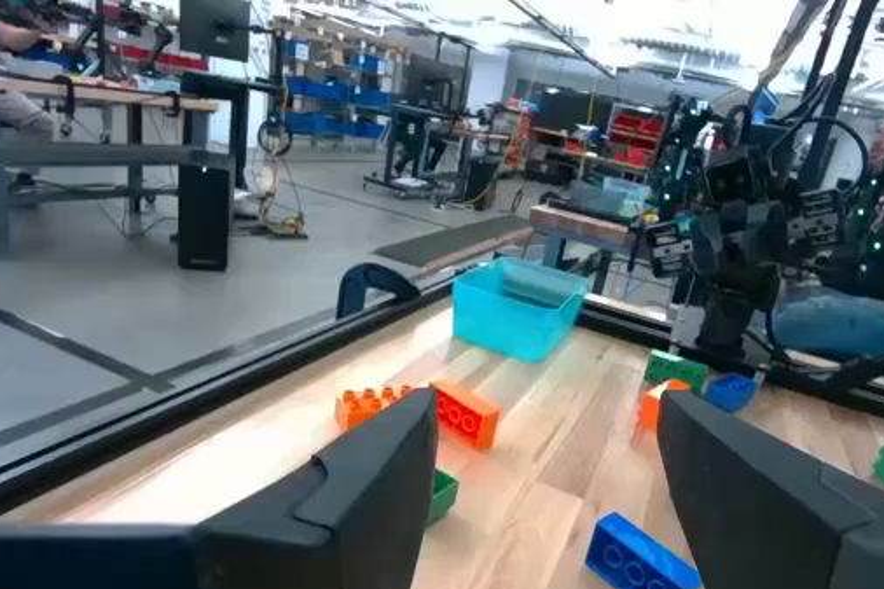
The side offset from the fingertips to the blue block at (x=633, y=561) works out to 2.4 inches to the right.
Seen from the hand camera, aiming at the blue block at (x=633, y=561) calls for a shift down.
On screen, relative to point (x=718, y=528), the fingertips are higher.
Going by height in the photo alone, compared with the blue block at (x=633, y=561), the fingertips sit higher.
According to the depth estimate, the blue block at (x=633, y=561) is 12.8 inches from the camera.
